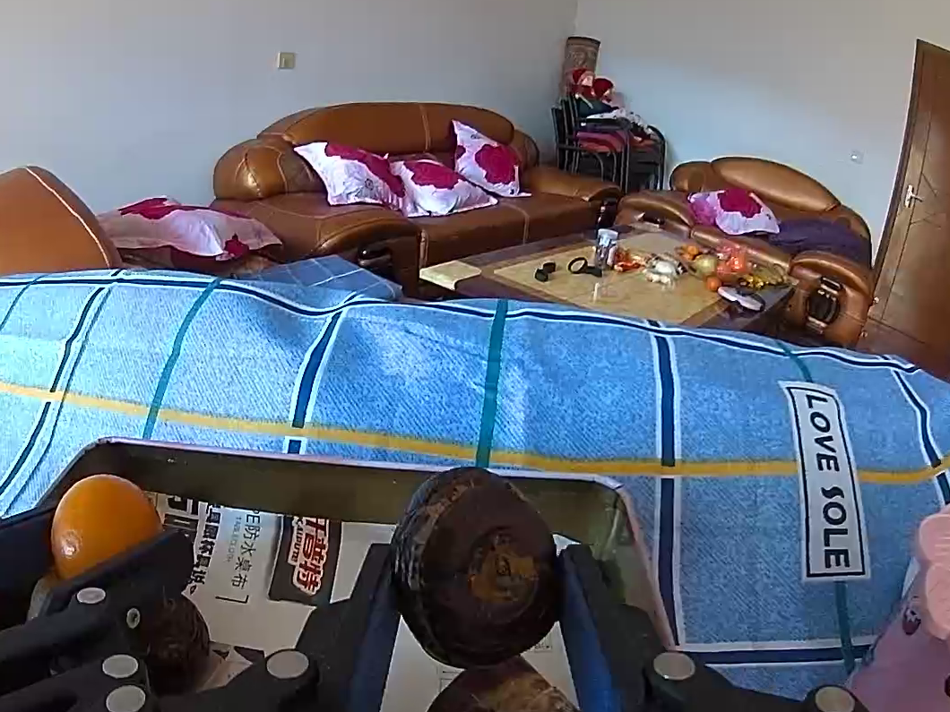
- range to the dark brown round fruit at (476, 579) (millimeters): 107
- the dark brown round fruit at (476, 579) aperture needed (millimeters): 35
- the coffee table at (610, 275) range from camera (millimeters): 1533
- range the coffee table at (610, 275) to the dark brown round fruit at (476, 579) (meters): 1.55
